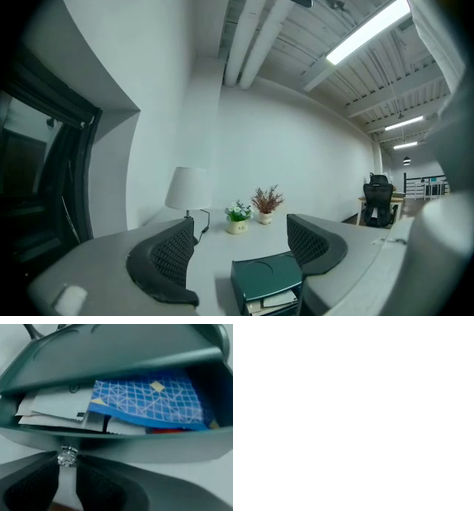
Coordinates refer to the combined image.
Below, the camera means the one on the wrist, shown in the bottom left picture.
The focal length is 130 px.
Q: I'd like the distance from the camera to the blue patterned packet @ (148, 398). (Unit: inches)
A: 3.8
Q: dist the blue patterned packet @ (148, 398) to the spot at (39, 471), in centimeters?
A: 8.9
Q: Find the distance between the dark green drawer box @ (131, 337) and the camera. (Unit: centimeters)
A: 10.6
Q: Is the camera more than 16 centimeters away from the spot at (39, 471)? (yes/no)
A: No.
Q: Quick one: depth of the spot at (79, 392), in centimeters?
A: 10.7
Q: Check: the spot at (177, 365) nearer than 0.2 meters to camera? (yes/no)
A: Yes.
